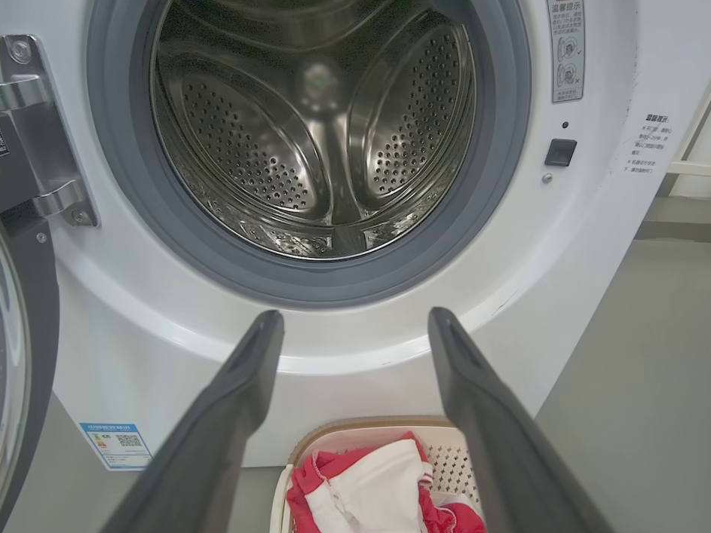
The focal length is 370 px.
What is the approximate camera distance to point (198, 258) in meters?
0.36

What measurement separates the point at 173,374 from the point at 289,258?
0.18m

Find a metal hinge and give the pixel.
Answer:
[33,133]

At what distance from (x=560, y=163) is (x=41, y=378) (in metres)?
0.42

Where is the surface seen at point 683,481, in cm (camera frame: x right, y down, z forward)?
(56.7, 37.1, 58.4)

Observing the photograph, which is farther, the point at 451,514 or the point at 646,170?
the point at 451,514

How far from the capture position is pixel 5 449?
0.671 feet

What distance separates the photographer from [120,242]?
33.0 cm

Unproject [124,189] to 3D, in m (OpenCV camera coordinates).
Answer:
(-0.197, -0.066, 0.310)

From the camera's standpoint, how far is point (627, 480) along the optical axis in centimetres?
57.6

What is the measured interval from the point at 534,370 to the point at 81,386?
1.676 ft

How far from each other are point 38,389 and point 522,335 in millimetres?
427

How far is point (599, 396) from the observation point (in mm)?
728

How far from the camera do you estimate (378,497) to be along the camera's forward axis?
38.6cm

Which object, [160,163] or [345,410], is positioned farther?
[345,410]

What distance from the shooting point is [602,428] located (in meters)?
0.66

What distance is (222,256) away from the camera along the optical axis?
36.8 centimetres
